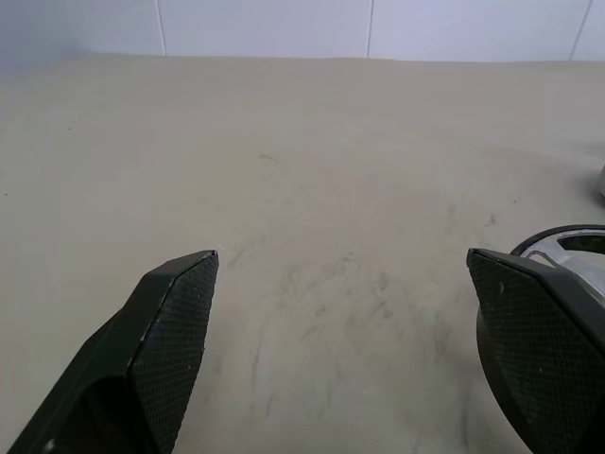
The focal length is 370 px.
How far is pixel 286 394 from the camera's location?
121 millimetres

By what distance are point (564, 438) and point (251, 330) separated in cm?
10.2

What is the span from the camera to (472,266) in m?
0.102

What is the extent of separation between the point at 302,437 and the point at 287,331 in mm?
41

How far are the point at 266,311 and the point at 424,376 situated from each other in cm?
6.4

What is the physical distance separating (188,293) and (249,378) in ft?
0.187

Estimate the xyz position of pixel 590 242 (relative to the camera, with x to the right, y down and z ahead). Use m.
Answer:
(0.091, 0.006, 0.117)

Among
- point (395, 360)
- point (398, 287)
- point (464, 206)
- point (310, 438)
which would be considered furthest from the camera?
point (464, 206)

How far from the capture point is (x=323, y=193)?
9.19 inches

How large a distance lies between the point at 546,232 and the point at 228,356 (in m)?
0.117

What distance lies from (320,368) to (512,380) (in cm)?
6.5

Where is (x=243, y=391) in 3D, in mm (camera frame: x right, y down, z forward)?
(-19, 54, 122)

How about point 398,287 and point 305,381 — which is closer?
point 305,381

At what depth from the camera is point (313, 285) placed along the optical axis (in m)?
0.165

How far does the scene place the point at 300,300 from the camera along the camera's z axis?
0.515 feet

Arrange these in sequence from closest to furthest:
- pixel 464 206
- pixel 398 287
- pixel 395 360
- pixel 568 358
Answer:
pixel 568 358
pixel 395 360
pixel 398 287
pixel 464 206

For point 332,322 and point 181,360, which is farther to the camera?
point 332,322

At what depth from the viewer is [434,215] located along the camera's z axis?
0.212m

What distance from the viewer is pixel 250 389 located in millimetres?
122

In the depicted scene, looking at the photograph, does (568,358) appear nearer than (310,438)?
Yes

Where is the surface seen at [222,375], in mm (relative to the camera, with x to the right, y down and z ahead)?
(-27, 51, 126)

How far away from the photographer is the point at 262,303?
15.5 centimetres

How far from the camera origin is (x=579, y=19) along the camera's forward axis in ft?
2.033
